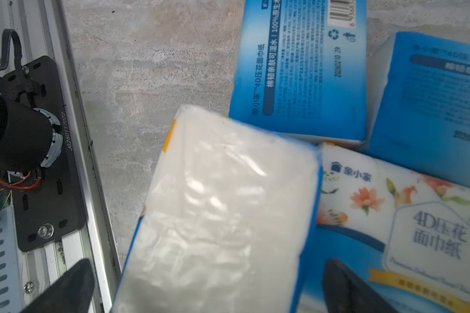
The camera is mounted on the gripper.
> If a detector's box for the white-and-blue pack at (298,83) landed squarely on the white-sided tissue pack at (213,278), is the box displaced to the right or left of where it belongs?
left
> Nudging the white-and-blue pack at (298,83) sideways with fingers on its right side in the camera's view: away from the gripper or toward the gripper?
toward the gripper
> A robot reported the white-and-blue pack at (298,83) as the less distant object compared with the white-sided tissue pack at (213,278). Was that report accurate?
no
> With fake shallow focus locked on the nearest part of the scene, which of the white-sided tissue pack at (213,278) or the white-and-blue pack at (298,83) would look softer?
the white-and-blue pack
